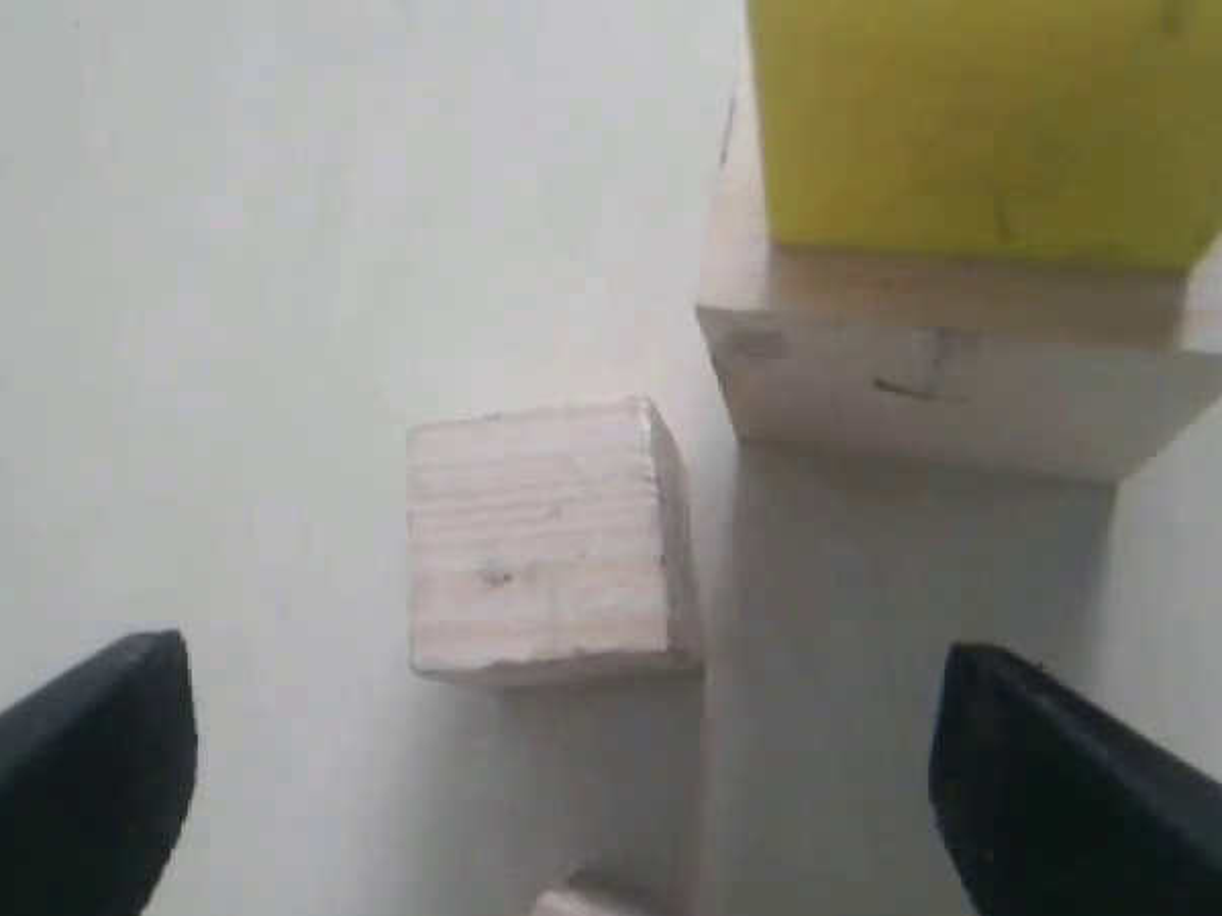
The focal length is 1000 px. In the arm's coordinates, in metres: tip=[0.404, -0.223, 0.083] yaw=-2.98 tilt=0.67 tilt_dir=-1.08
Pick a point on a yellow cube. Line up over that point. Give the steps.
Yellow cube: at (1047, 131)
Spot straight below the gripper: (695, 715)
Error right in the image ≈ 0.057 m
Error up in the image ≈ 0.065 m
Image right, in the arm's axes = (cos(yaw), sin(yaw)) = (cos(-2.98), sin(-2.98)) = (-0.987, -0.161)
Image up, in the arm's axes = (-sin(yaw), cos(yaw)) = (0.161, -0.987)
Move = error right × image right + error up × image up = 0.057 × (-0.987, -0.161) + 0.065 × (0.161, -0.987) = (-0.046, -0.073) m
Target = tip + move = (0.404, -0.223) + (-0.046, -0.073) = (0.358, -0.296) m
Length of the move = √((-0.046)² + (-0.073)²) = 0.086 m
Lined up before moving (within 0.02 m)? 0.086 ≥ 0.02, so no
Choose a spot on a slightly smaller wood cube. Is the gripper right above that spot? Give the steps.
Slightly smaller wood cube: at (549, 515)
Spot straight below the gripper: (695, 715)
Error right in the image ≈ -0.020 m
Error up in the image ≈ 0.036 m
Image right, in the arm's axes = (cos(yaw), sin(yaw)) = (cos(-2.98), sin(-2.98)) = (-0.987, -0.161)
Image up, in the arm's axes = (-sin(yaw), cos(yaw)) = (0.161, -0.987)
Move = error right × image right + error up × image up = -0.020 × (-0.987, -0.161) + 0.036 × (0.161, -0.987) = (0.026, -0.032) m
Target = tip + move = (0.404, -0.223) + (0.026, -0.032) = (0.430, -0.255) m
Length of the move = √(0.026² + (-0.032)²) = 0.041 m
Lined up (within 0.02 m)? 0.041 ≥ 0.02, so no
